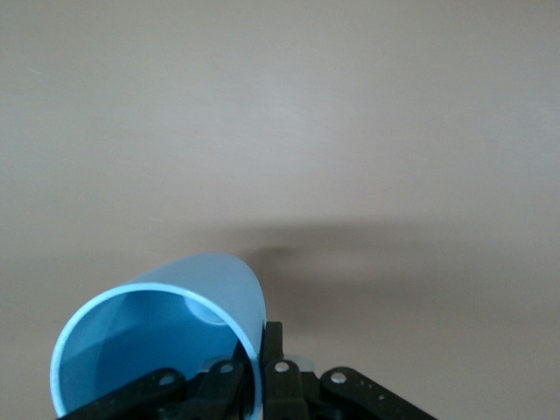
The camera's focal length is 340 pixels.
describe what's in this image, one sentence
A black gripper is pinching the side of a light blue cup in front of a plain grey-beige surface with a soft shadow on it.
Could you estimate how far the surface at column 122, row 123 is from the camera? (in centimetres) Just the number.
30.9
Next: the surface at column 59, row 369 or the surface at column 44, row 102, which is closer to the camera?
surface at column 59, row 369
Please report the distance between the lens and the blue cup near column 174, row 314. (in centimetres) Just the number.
20.1
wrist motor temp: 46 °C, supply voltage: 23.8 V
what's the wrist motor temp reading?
The wrist motor temperature is 46 °C.
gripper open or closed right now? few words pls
Closed on the object's wall
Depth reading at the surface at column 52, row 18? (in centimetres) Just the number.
29.6
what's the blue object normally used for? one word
Drinking
